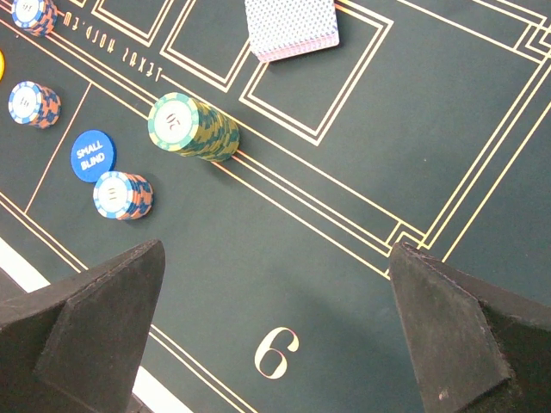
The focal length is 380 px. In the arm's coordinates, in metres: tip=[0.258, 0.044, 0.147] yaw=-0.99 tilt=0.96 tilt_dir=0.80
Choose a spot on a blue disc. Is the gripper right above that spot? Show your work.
Blue disc: at (94, 150)
Where the gripper would land: (332, 239)
Error right in the picture ≈ -0.220 m
Error up in the picture ≈ 0.080 m
Picture right, in the arm's axes = (cos(yaw), sin(yaw)) = (cos(-0.99), sin(-0.99)) = (0.549, -0.836)
Picture up, in the arm's axes = (-sin(yaw), cos(yaw)) = (0.836, 0.549)
Move = error right × picture right + error up × picture up = -0.220 × (0.549, -0.836) + 0.080 × (0.836, 0.549) = (-0.054, 0.228) m
New position = tip + move = (0.258, 0.044) + (-0.054, 0.228) = (0.204, 0.272) m
Length of the move = √((-0.054)² + 0.228²) = 0.234 m
Lined up (within 0.02 m)? 0.234 ≥ 0.02, so no
